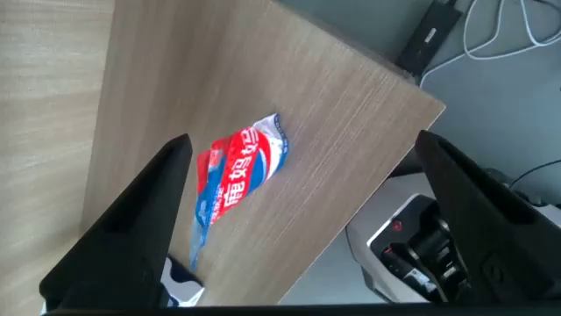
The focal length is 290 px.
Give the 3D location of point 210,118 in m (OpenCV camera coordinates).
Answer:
(-0.099, -0.054, 0.408)

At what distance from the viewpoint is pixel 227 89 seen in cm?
38.6

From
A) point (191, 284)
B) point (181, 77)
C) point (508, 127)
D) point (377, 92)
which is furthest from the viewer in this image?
point (508, 127)

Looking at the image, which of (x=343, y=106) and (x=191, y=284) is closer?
(x=343, y=106)

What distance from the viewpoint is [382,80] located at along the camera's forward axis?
0.315 meters

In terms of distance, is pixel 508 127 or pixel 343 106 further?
pixel 508 127

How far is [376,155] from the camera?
337 mm

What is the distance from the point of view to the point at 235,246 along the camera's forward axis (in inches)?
17.98

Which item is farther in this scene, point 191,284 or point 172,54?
point 191,284

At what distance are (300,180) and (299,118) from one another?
0.082m

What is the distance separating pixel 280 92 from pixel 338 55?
8.3cm

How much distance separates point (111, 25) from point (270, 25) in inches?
10.61

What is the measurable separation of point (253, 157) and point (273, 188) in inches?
3.65

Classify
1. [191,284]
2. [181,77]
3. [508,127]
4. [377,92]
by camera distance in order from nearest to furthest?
[377,92], [181,77], [191,284], [508,127]

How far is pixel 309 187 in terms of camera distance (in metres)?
0.378

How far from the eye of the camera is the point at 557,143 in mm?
874

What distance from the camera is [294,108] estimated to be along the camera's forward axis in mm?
358

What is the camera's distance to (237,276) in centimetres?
47.3

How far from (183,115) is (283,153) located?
168 mm

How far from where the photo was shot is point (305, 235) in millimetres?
399

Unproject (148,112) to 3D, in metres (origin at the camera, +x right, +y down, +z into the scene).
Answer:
(-0.211, -0.070, 0.455)

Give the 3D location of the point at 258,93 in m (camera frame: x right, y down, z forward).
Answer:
(-0.028, -0.082, 0.370)

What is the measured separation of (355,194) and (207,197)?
0.619ft
